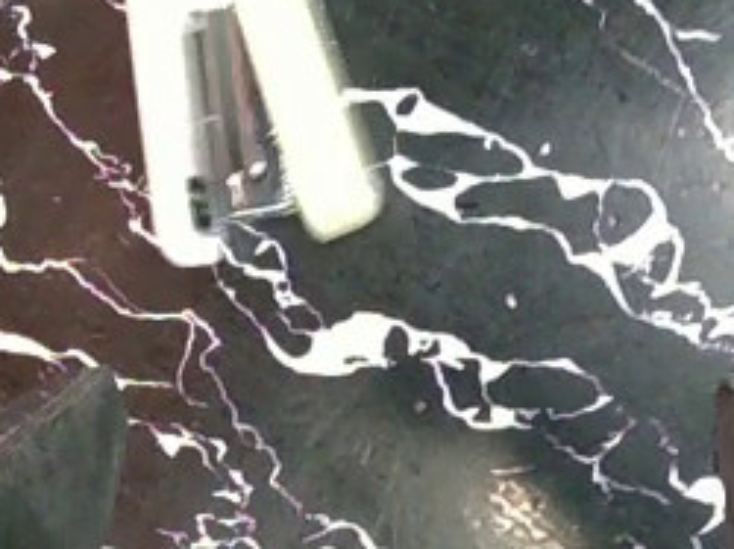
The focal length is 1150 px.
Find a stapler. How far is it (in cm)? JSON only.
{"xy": [253, 133], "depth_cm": 28.2}
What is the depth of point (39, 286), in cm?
31.5
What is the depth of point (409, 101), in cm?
29.7
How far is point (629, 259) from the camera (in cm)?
28.6
